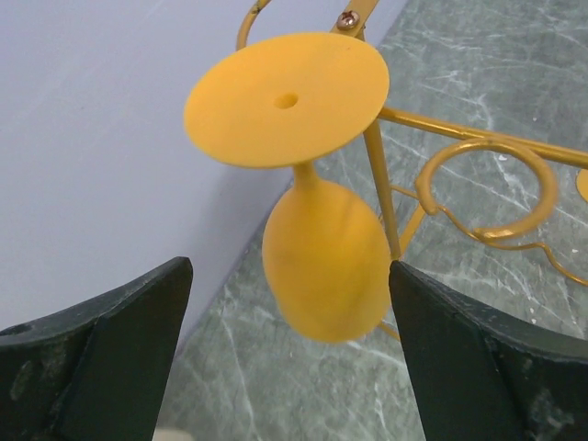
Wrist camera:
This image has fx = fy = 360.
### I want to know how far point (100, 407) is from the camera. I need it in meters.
0.082 meters

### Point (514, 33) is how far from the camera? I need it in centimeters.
55.6 centimeters

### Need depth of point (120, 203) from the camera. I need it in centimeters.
32.4 centimeters

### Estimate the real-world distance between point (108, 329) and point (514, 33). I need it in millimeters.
691 millimeters

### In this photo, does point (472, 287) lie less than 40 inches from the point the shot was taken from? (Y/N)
Y

